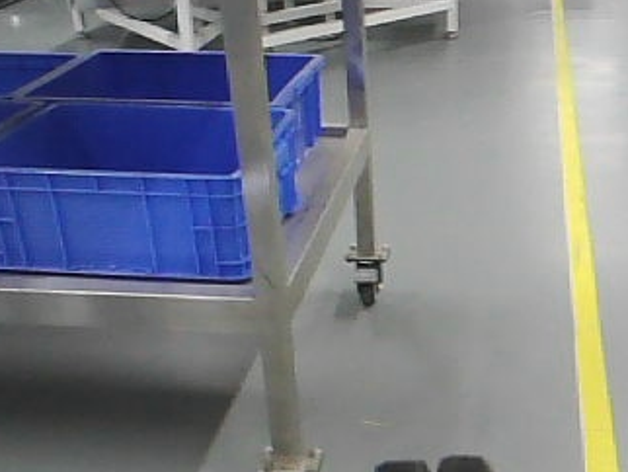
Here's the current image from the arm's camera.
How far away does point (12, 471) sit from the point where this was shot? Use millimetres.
I'd say 1651 millimetres.

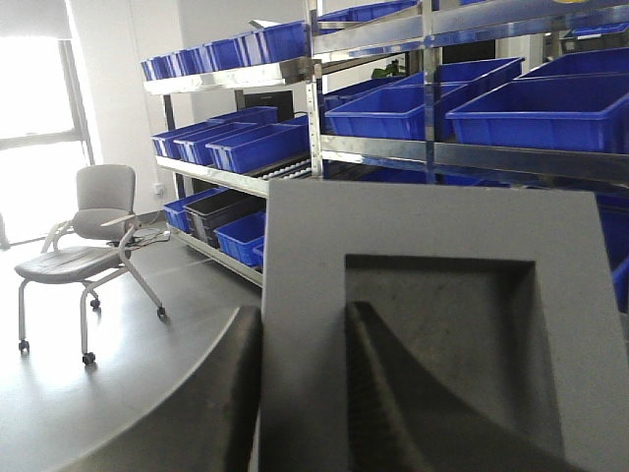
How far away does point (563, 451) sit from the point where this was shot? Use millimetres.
I'd say 120 millimetres.

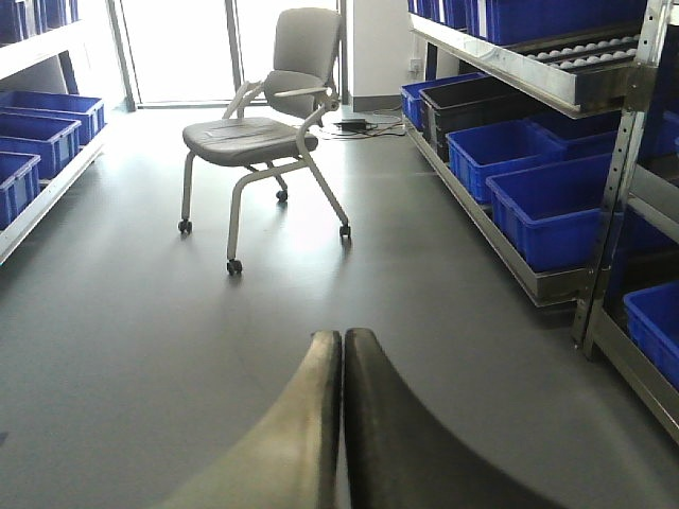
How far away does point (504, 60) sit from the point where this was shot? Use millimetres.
I'd say 1567 millimetres.

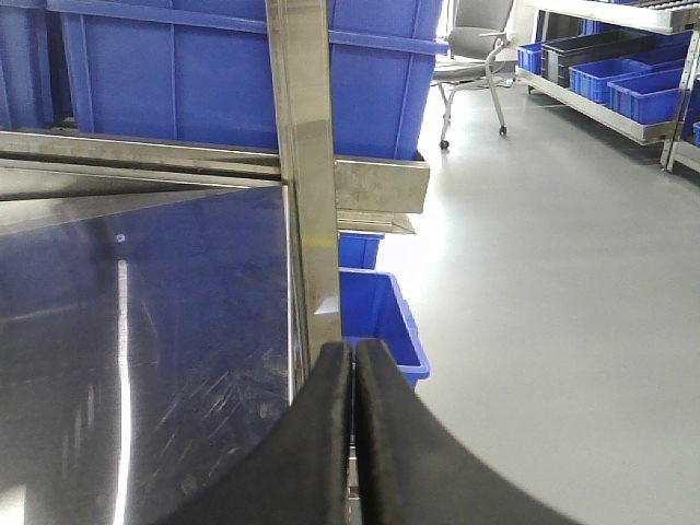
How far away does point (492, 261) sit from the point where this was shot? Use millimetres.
I'd say 2029 millimetres.

